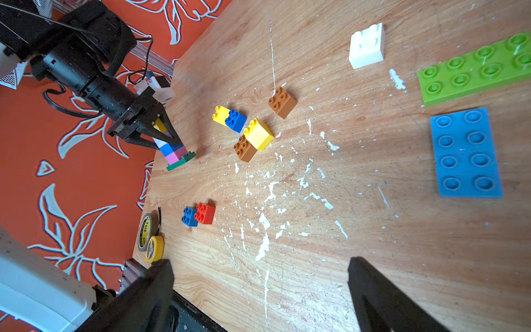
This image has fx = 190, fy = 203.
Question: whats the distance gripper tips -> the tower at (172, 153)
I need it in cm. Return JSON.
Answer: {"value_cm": 34.1}

